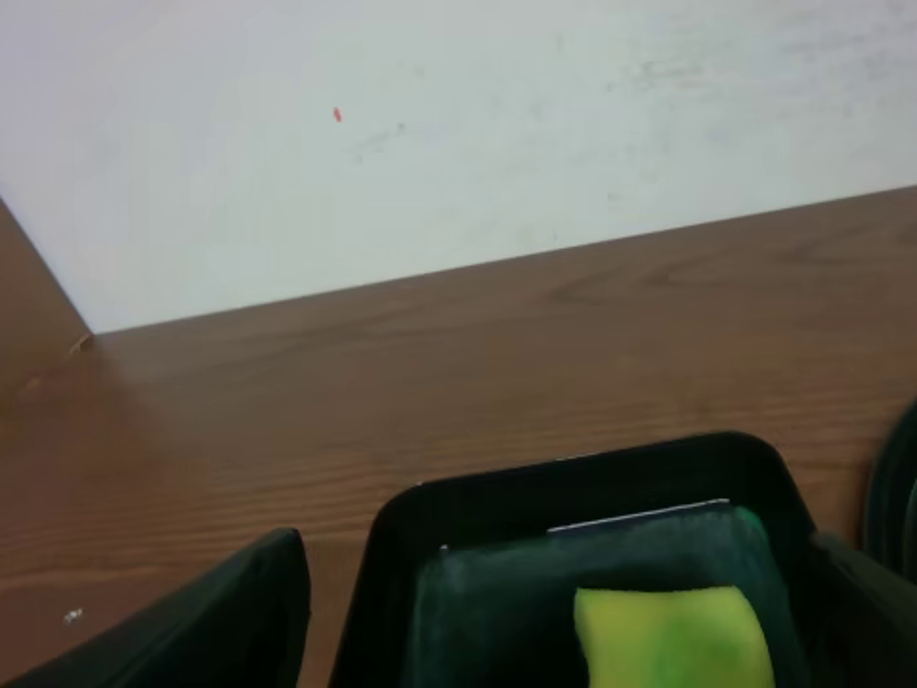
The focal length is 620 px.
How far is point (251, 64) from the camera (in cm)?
53.0
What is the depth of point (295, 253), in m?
0.629
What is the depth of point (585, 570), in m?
0.296
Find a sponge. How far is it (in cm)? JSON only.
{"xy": [671, 641], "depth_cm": 22.6}
